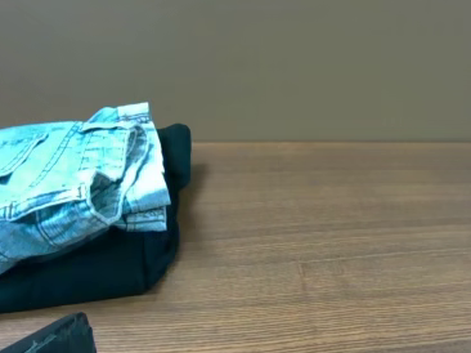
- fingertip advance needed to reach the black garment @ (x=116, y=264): 19 cm.
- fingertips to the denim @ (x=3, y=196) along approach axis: 21 cm.
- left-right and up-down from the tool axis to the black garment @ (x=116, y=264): 14 cm left, then 12 cm down.
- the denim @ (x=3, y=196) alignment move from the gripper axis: 22 cm left, then 7 cm down.
